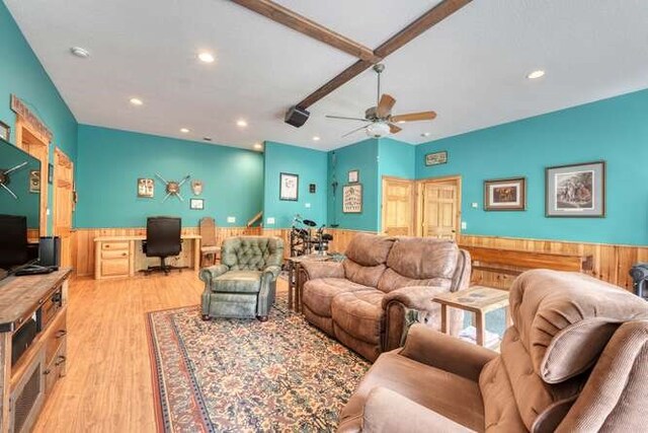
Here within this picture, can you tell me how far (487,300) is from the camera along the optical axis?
6.89 ft

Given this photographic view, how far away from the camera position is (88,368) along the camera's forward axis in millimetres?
2201

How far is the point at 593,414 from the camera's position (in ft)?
2.21

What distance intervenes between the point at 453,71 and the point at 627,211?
2.95m

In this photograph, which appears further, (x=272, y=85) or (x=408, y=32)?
(x=272, y=85)

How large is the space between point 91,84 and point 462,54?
4358 millimetres

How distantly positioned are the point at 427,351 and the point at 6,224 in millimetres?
2587

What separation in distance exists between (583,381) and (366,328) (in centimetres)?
161

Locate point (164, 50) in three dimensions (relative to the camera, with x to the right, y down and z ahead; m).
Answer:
(-1.56, -1.62, 2.80)

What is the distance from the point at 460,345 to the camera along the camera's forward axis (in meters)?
1.47

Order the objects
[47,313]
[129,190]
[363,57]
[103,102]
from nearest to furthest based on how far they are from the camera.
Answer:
[47,313]
[363,57]
[103,102]
[129,190]

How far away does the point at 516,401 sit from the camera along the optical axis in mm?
937

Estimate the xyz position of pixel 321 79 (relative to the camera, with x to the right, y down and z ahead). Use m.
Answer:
(-0.03, -1.60, 3.36)

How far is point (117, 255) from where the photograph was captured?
17.0ft

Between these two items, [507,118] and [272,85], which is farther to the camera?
[507,118]

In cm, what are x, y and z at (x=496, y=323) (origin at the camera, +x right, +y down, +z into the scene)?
(198, 123, 328)

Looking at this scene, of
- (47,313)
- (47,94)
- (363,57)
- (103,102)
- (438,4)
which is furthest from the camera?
(103,102)

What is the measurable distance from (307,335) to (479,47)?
3.21 metres

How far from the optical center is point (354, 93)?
3.73 meters

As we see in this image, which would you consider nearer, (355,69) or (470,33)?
(470,33)

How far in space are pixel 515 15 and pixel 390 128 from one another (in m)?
1.54

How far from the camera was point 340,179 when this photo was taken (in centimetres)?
675

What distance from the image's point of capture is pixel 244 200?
689 cm
